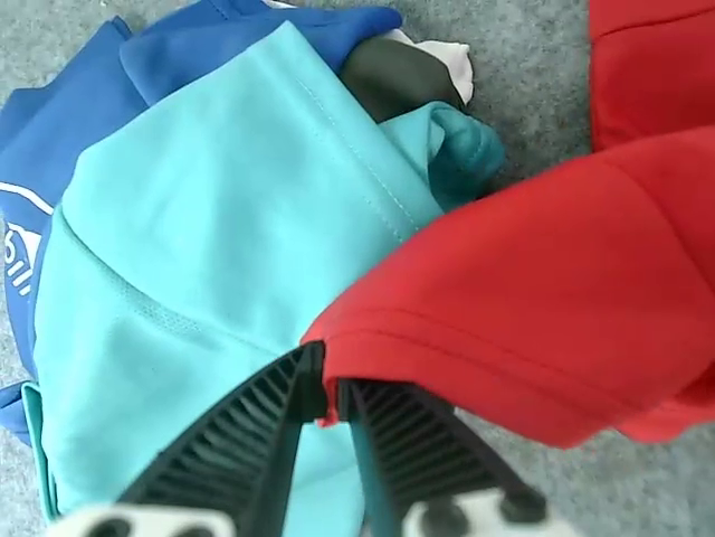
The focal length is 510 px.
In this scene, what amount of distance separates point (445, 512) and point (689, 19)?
17.7cm

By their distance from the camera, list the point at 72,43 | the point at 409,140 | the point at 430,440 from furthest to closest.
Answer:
the point at 72,43 > the point at 409,140 > the point at 430,440

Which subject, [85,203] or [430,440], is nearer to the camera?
[430,440]

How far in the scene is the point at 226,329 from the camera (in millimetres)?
149

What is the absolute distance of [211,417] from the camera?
9.8 cm

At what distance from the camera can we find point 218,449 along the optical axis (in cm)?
9.2

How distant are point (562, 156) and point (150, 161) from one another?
0.144m

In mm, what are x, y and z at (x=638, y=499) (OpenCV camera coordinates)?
(110, 89, 191)

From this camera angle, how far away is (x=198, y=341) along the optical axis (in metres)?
0.155

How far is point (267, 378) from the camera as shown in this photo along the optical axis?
0.111 m

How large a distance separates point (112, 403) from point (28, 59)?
0.196m

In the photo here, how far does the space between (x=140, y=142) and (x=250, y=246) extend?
0.047 metres

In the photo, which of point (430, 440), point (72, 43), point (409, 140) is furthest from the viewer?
point (72, 43)

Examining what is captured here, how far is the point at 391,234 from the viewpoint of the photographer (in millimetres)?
143

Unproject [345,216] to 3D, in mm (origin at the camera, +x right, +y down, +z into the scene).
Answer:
(0, -13, 144)

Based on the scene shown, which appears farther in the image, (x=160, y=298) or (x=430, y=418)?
(x=160, y=298)

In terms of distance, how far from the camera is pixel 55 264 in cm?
16.3

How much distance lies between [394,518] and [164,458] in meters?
0.041

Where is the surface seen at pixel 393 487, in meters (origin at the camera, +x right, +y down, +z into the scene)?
(0.008, 0.037, 0.084)

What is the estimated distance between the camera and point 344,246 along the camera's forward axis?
0.471 feet

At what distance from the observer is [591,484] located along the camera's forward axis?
0.643 ft

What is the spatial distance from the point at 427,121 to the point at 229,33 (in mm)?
82
